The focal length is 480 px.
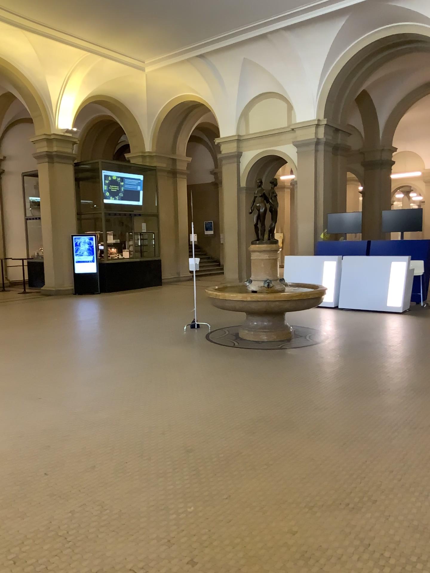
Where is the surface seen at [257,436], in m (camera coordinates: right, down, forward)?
(0.35, 1.25, 3.81)

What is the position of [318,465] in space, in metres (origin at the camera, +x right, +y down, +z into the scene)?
(0.72, 1.28, 3.29)

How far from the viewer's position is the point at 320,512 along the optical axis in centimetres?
274

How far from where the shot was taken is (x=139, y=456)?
3498mm

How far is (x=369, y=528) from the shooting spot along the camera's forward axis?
2.59 m

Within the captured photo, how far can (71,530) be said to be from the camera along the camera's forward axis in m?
2.63

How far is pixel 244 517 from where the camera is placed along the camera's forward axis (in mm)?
2717

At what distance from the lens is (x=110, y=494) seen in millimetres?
2982

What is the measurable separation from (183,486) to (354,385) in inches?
97.5

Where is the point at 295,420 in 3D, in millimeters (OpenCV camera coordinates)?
(702, 1211, 4098)

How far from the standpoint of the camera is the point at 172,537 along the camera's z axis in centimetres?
256

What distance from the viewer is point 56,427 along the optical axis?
160 inches

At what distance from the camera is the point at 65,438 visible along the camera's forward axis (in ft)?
12.6

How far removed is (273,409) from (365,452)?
41.7 inches
